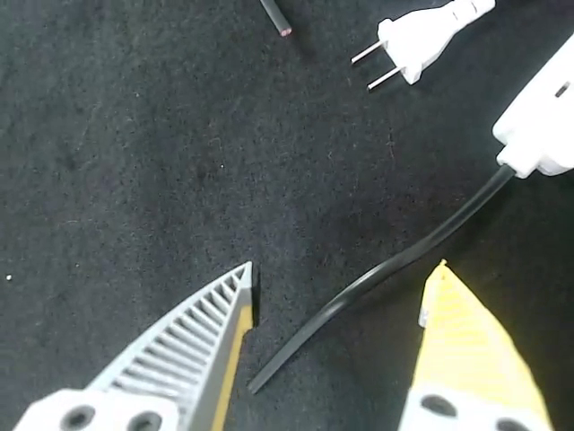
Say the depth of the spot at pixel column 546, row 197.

roughly 140 millimetres

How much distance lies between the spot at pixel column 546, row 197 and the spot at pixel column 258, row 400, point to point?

roughly 126 millimetres

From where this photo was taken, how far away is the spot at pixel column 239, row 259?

roughly 159 millimetres

